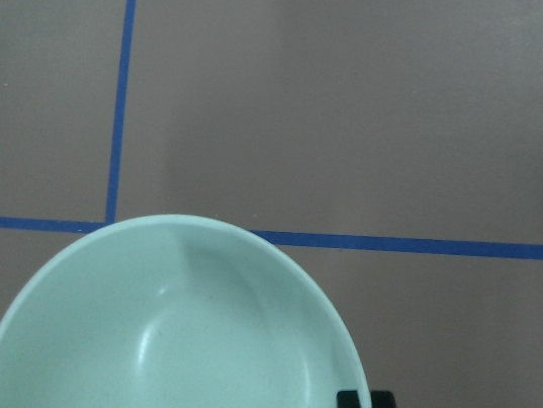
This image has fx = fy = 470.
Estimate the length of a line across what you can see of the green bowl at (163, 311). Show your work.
True span ≈ 12.1 cm
Opposite edges: (7, 311), (335, 311)
Apparent span = 335 - 7 = 328 px
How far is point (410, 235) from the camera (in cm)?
33.1
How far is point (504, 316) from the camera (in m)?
0.31
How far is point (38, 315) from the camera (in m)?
0.18
